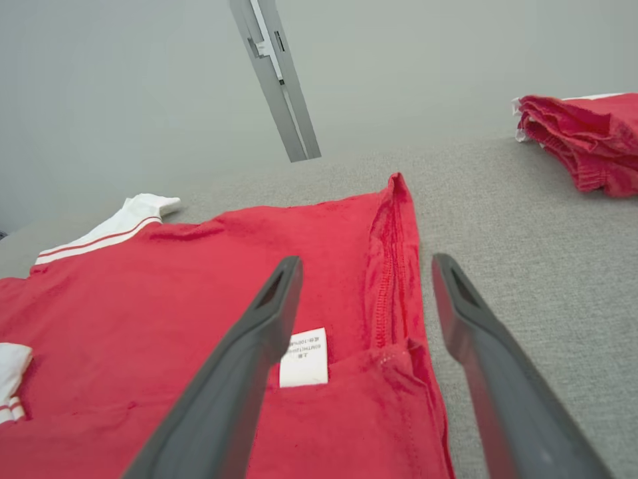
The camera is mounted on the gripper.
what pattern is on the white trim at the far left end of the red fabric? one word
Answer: Striped
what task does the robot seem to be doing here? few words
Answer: handling or folding clothes
What's the distance from my viewpoint to point column 409, row 38? I need it in m.
Answer: approx. 0.590 meters
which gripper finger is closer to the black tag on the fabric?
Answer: The tag is white, not black, and the left finger is closer to it.
